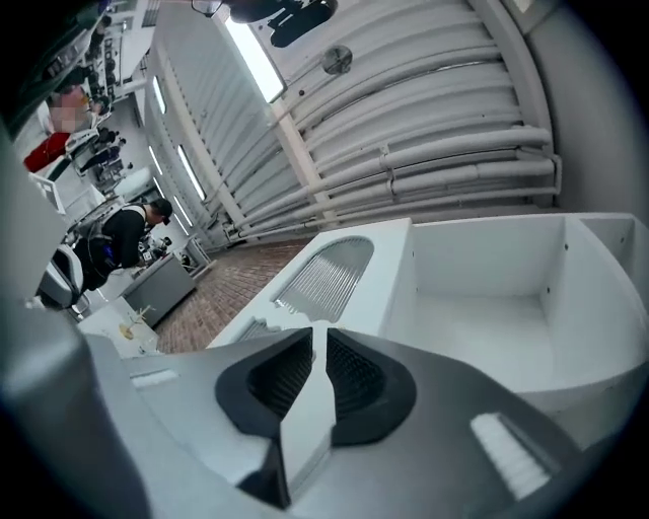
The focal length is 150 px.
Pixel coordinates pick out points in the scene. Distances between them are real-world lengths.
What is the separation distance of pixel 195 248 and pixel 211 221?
38.73 inches

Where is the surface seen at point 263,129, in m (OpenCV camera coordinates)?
(-0.664, -1.442, 1.372)

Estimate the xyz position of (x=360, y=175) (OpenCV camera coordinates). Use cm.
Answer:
(24.2, -51.1, 88.5)

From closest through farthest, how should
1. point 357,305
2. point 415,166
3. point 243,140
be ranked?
point 357,305, point 415,166, point 243,140

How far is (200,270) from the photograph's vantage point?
8.913ft

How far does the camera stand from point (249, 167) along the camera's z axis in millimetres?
1846

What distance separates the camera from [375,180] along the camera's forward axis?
1.154m

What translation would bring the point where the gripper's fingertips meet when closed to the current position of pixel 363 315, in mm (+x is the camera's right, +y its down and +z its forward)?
(60, 22, 80)

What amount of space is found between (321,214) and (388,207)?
57.0cm

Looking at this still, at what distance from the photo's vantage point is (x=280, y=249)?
63.23 inches

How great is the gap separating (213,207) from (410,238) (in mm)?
4134

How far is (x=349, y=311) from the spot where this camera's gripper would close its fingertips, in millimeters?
108

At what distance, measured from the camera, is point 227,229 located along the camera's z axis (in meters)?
2.533

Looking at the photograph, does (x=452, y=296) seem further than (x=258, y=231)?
No

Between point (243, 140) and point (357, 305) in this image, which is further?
point (243, 140)

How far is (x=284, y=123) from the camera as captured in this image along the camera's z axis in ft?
3.503

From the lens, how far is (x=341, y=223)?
123.9cm

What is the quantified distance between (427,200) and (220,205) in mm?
3642

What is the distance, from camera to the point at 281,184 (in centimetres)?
177.7

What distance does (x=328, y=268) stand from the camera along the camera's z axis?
1.170 ft

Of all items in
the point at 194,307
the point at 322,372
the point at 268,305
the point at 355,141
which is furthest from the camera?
the point at 194,307

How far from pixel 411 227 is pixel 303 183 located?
1238 mm

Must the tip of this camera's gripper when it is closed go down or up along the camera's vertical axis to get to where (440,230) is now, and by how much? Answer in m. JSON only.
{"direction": "up", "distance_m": 0.114}

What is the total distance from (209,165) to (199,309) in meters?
2.501

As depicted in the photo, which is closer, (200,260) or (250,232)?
(250,232)

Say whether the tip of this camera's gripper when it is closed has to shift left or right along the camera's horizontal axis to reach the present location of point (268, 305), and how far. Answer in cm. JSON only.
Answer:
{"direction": "left", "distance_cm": 10.5}

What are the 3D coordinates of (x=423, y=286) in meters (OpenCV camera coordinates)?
(0.301, 0.088, 0.405)
